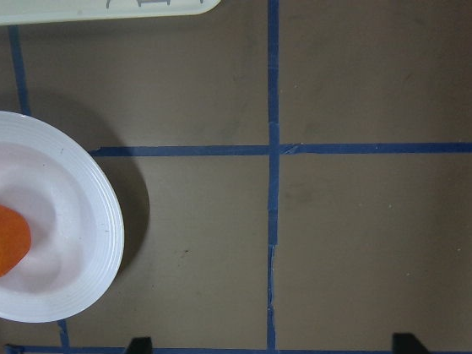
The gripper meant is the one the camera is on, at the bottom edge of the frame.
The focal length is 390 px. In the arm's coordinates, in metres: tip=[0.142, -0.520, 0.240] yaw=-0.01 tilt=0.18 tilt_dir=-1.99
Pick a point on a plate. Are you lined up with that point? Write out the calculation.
Plate: at (28, 168)
Going straight down, the gripper lands at: (270, 197)
Error right in the image ≈ -0.244 m
Error up in the image ≈ 0.035 m
Image right, in the arm's axes = (cos(yaw), sin(yaw)) = (cos(-0.01), sin(-0.01)) = (1.000, -0.010)
Image up, in the arm's axes = (-sin(yaw), cos(yaw)) = (0.010, 1.000)
Move = error right × image right + error up × image up = -0.244 × (1.000, -0.010) + 0.035 × (0.010, 1.000) = (-0.244, 0.037) m
Goal = tip + move = (0.142, -0.520) + (-0.244, 0.037) = (-0.102, -0.483) m
Length of the move = √((-0.244)² + 0.037²) = 0.247 m
Lined up (within 0.02 m)? 0.247 ≥ 0.02, so no
